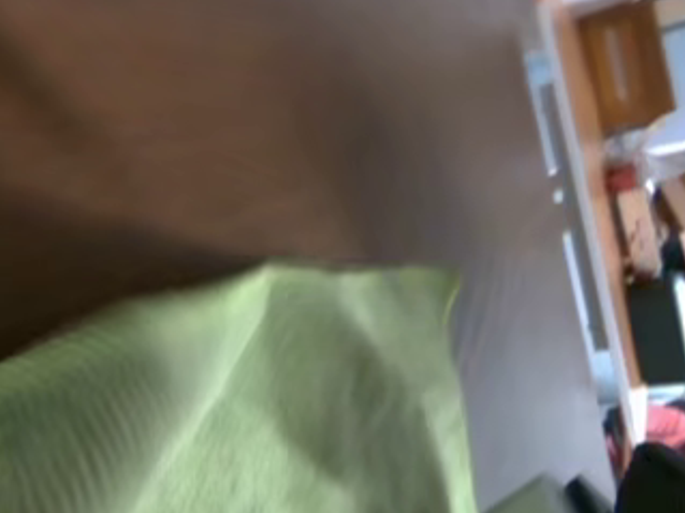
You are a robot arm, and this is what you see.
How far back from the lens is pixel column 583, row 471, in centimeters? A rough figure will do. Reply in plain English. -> It's 72 centimeters away.
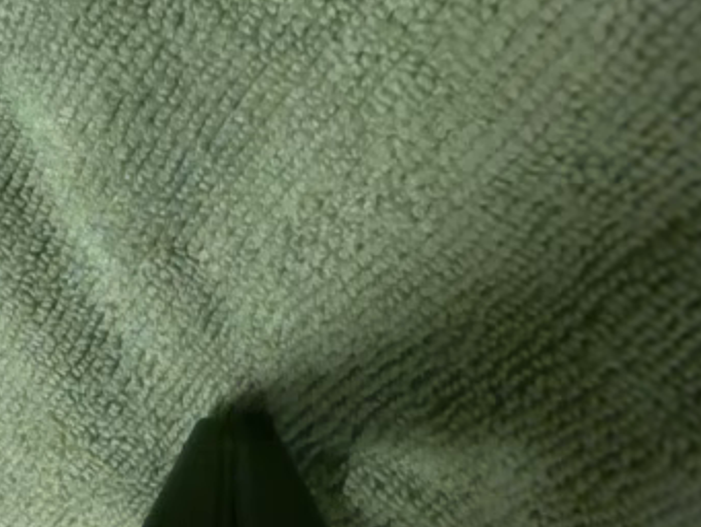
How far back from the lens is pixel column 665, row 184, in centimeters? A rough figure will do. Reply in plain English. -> It's 7 centimeters away.
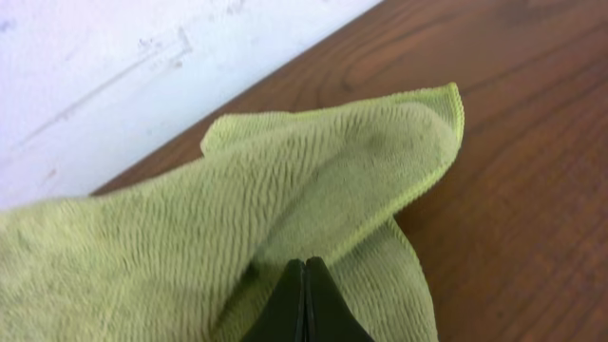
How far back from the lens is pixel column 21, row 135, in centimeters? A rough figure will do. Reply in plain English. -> It's 17 centimeters away.
